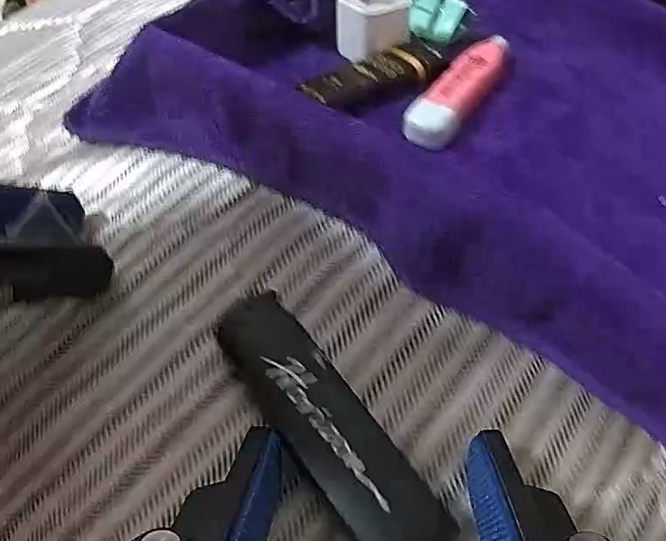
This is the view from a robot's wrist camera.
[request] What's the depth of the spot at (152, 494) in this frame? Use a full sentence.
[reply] Looking through the camera, the spot at (152, 494) is about 0.119 metres away.
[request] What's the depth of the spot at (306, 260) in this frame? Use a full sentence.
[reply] Looking through the camera, the spot at (306, 260) is about 0.161 metres away.
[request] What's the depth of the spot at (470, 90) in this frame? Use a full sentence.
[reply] Looking through the camera, the spot at (470, 90) is about 0.193 metres away.
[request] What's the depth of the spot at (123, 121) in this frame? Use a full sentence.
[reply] Looking through the camera, the spot at (123, 121) is about 0.200 metres away.
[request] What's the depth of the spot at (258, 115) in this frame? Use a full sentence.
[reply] Looking through the camera, the spot at (258, 115) is about 0.163 metres away.
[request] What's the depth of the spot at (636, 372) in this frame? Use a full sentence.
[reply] Looking through the camera, the spot at (636, 372) is about 0.110 metres away.
